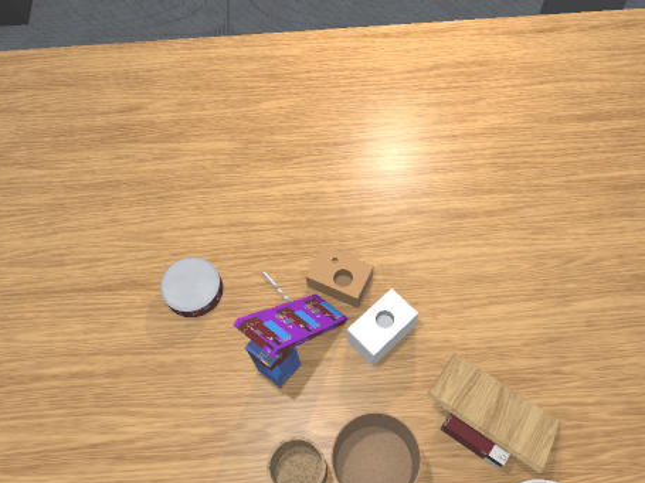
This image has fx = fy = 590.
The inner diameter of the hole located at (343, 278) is 0.028 metres.
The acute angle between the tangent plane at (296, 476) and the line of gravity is 90°.
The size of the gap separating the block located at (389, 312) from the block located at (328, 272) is 0.026 metres.
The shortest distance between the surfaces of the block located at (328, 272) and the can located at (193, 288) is 0.124 metres.
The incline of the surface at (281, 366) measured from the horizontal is 89°.
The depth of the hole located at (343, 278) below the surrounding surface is 0.023 metres.
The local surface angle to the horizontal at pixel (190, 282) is 0°.
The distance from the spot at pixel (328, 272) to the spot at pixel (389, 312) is 0.108 metres.
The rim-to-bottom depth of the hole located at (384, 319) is 0.018 metres.
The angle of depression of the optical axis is 63°.
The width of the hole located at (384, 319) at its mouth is 0.026 metres.
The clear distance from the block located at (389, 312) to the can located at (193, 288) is 0.196 metres.
